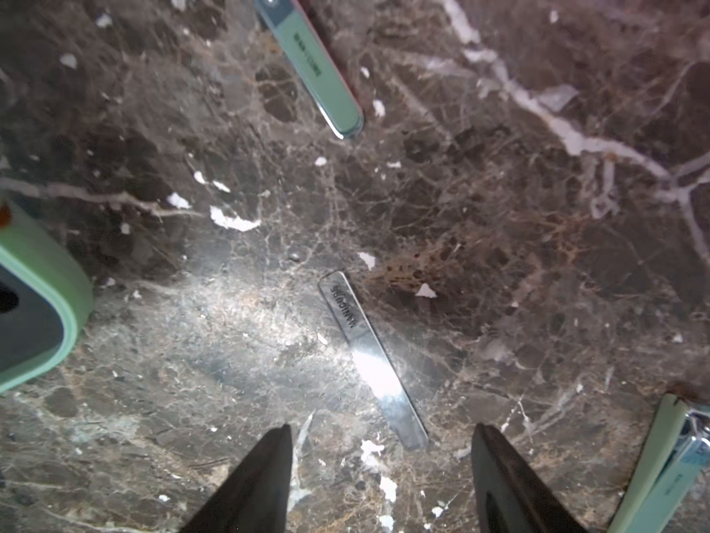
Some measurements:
I'm aiming for the mint clipper: left or right from here? left
From the camera's perspective on the wrist, up or down to point at the mint clipper? up
How deep is the mint clipper relative to the fingertips, in the gripper's pointing direction? 6.1 centimeters
how much further forward from the fingertips to the thin metal nail file 4.4 centimeters
